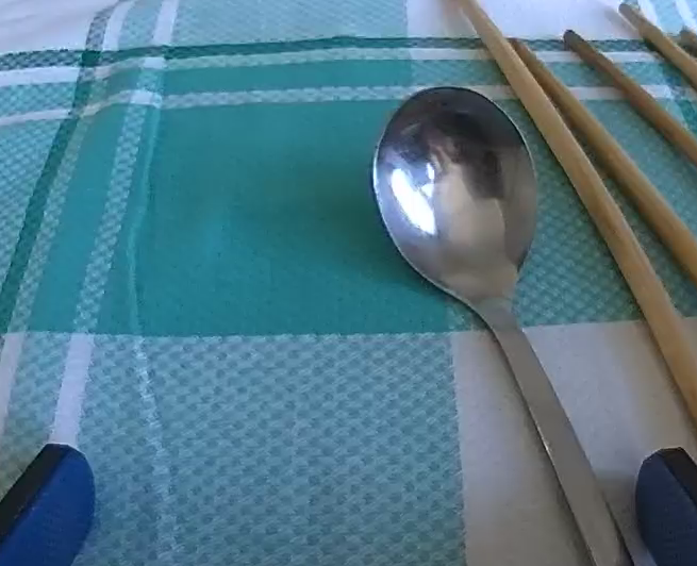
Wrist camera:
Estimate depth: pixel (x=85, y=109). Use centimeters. Pixel (x=85, y=109) sits about 16.9cm away.
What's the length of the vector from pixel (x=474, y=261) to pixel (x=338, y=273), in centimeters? It comes to 2.8cm.
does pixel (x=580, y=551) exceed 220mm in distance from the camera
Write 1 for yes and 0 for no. 0
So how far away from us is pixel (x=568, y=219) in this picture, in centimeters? Estimated at 14.4cm.
